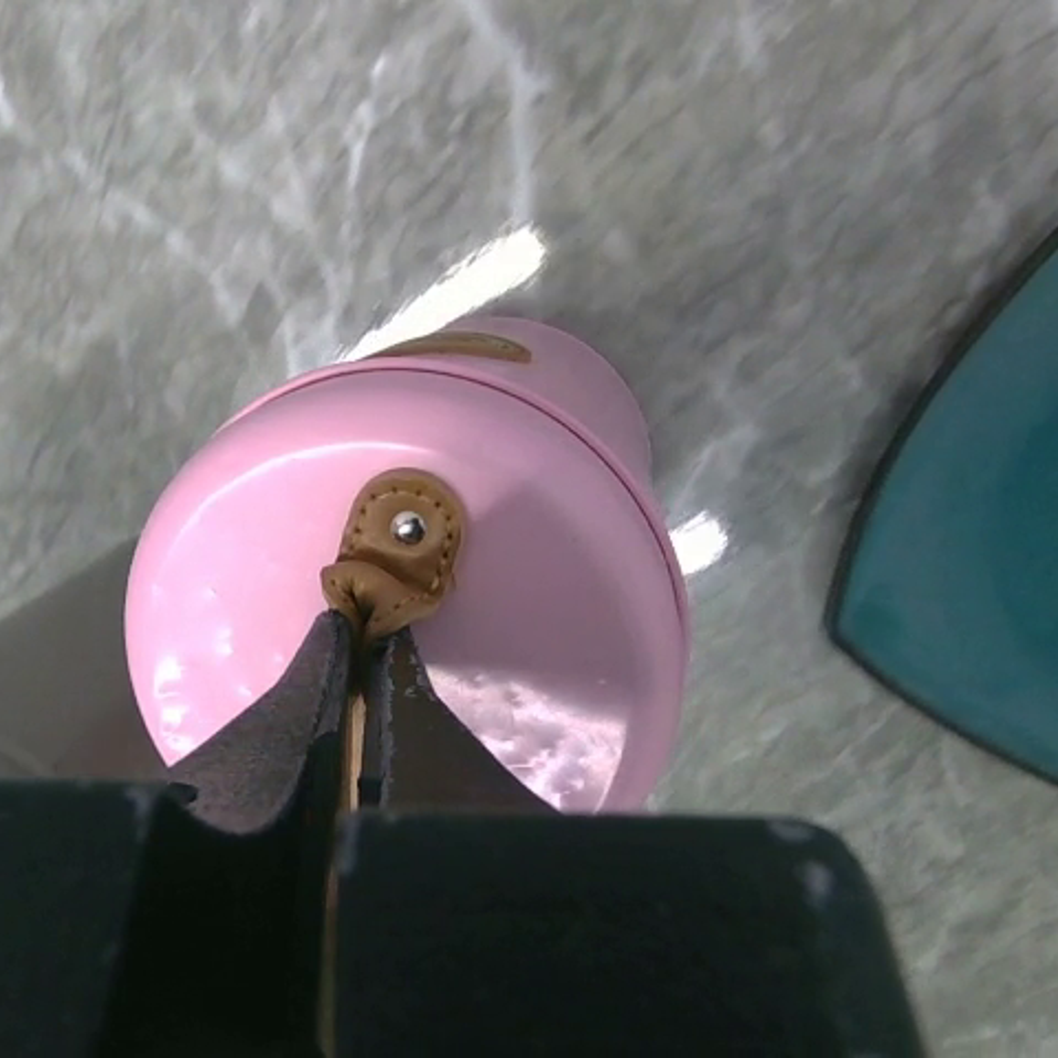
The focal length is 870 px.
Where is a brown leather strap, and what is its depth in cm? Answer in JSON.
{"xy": [397, 552], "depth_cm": 14.2}
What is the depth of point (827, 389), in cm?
27.2
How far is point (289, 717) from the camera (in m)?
0.098
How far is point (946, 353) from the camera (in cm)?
26.1
